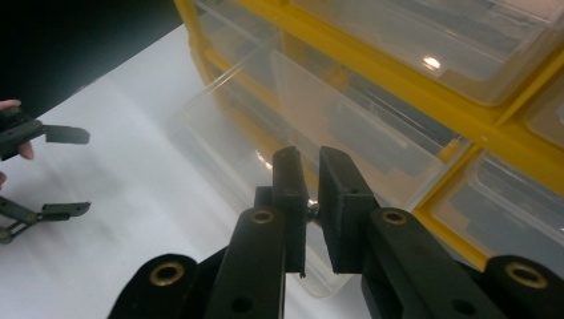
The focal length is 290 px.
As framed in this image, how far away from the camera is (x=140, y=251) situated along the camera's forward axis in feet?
1.053

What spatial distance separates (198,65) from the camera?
12.22 inches

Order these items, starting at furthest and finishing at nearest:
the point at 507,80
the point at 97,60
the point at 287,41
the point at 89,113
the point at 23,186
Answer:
the point at 97,60, the point at 89,113, the point at 23,186, the point at 287,41, the point at 507,80

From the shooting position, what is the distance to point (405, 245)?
62 millimetres

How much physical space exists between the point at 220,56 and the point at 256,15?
0.357ft

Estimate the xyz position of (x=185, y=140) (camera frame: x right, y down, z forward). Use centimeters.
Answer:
(-12.8, -2.5, 38.5)

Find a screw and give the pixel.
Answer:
(313, 214)

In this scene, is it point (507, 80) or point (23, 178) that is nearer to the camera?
point (507, 80)

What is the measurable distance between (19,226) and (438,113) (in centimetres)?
35.7

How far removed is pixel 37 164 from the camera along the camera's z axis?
1.275 ft

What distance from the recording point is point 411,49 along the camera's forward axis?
0.423 feet

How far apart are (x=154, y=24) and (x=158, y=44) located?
4.1 cm

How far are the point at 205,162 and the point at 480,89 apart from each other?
0.309m

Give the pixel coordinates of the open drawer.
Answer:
(280, 126)

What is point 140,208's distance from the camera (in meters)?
0.346

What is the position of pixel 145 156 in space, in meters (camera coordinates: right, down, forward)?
(-0.179, -0.004, 0.379)

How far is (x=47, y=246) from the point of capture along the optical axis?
33.4 centimetres

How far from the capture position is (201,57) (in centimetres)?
29.4

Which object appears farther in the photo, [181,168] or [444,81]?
[181,168]
